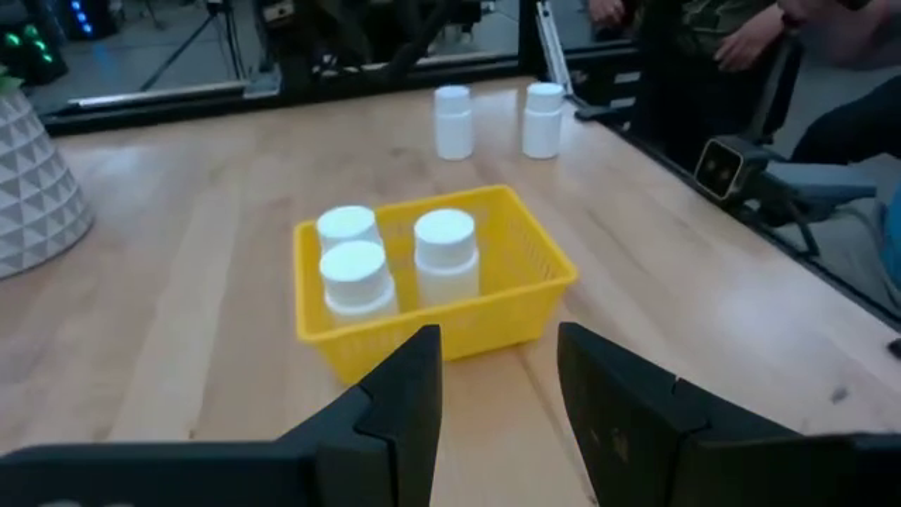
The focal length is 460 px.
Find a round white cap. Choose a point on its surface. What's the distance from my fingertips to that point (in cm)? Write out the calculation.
Where the fingertips would meet: pixel (496, 338), depth: about 11.0 cm
Round white cap: pixel (445, 226), depth: about 26.1 cm
Forward = object depth - fingertip depth = 26.1 - 11.0 = 15.1 cm
Right of the fingertips: about -1.5 cm
Down from the fingertips: about -3.8 cm
Distance = sqrt(forward^2 + right^2 + down^2) = sqrt(15.1^2 + (-1.5)^2 + (-3.8)^2) = 15.6 cm
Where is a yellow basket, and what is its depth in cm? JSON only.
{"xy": [486, 323], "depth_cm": 25.2}
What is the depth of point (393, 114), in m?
0.611
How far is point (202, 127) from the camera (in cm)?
60.0
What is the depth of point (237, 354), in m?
0.286
